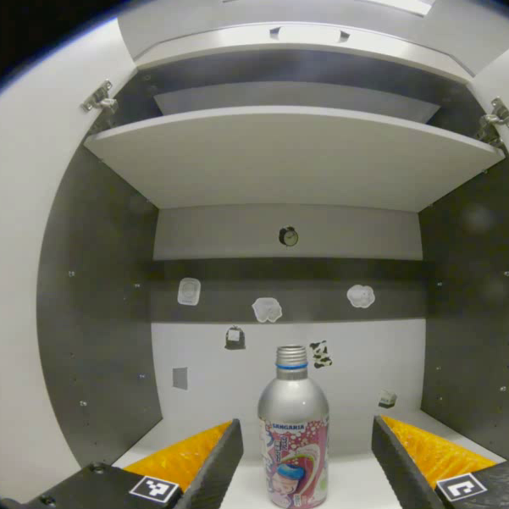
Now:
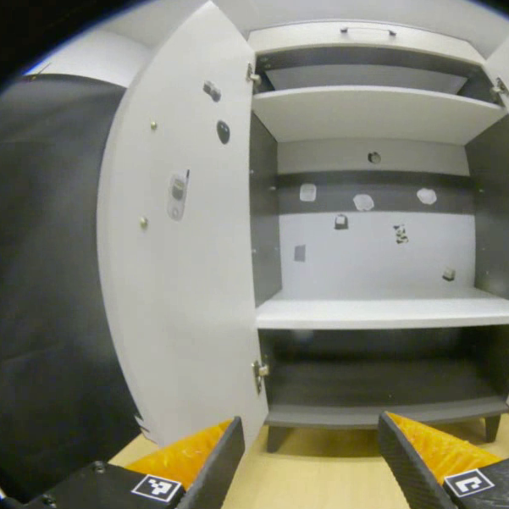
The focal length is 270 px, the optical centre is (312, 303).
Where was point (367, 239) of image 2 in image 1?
[272, 362]
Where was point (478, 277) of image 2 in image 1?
[427, 400]
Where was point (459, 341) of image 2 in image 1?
hidden
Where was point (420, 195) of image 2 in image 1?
[351, 295]
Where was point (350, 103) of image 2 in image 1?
[248, 148]
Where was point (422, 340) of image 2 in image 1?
hidden
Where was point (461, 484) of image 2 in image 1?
on the gripper
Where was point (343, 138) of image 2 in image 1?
[247, 207]
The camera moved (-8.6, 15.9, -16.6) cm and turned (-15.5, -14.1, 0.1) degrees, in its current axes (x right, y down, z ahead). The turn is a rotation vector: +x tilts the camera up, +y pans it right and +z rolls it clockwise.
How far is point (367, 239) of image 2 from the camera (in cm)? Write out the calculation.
Match in image 1: (272, 362)
Lens distortion: too large to triangulate
Depth by eye: about 61.1 cm
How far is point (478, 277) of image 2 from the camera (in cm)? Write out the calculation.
Match in image 1: (427, 400)
Lens distortion: too large to triangulate
Depth by eye: about 57.4 cm
